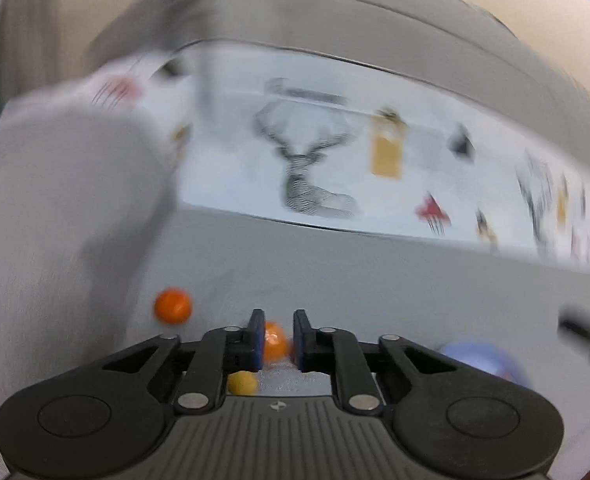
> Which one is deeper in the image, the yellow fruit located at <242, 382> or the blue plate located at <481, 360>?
The blue plate is further away.
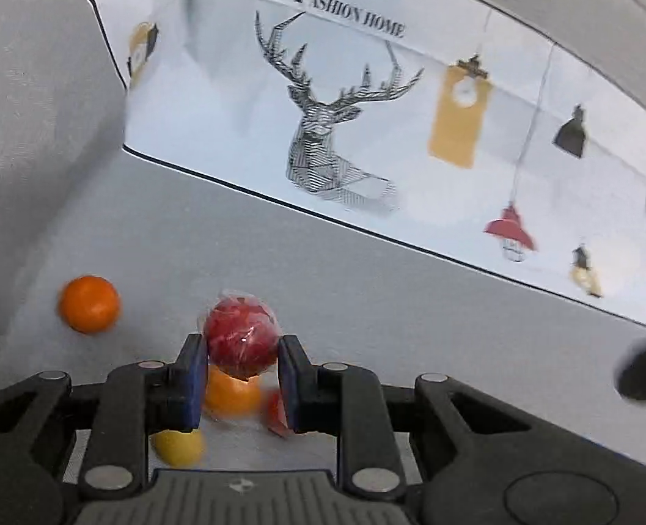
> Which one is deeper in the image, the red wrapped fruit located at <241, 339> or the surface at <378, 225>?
The surface at <378, 225> is further away.
